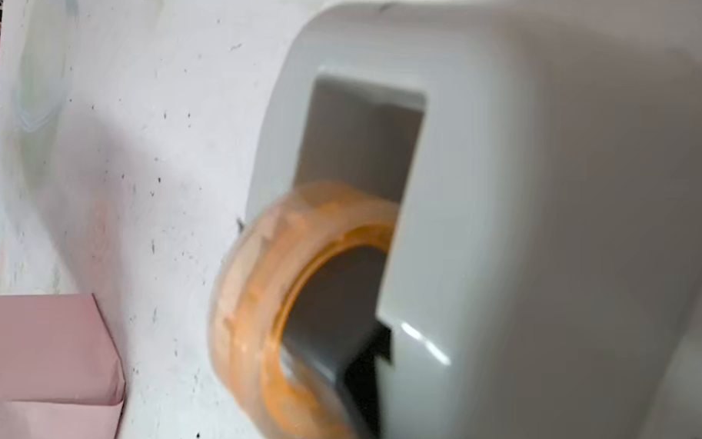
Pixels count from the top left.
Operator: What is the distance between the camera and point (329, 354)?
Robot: 7.0 cm
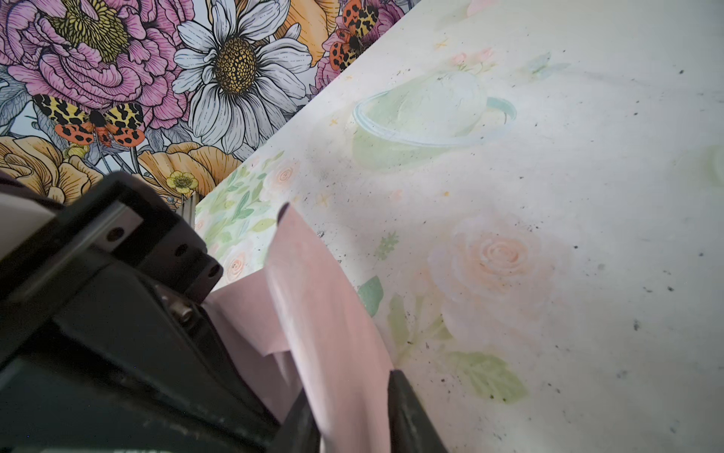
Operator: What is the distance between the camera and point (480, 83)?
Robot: 33.8 cm
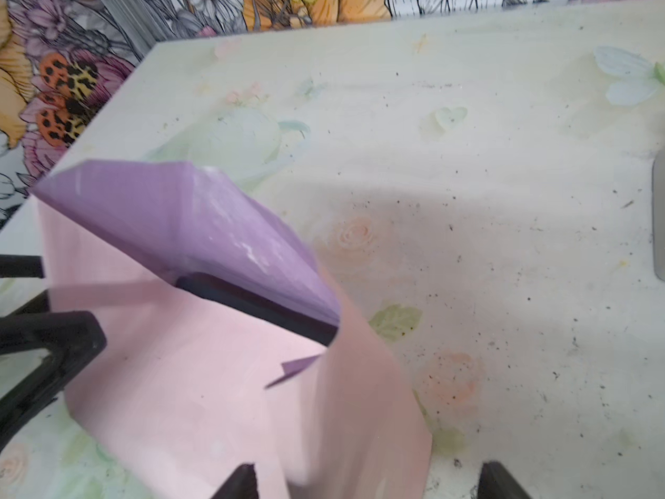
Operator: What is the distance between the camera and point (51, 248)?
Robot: 15.1 cm
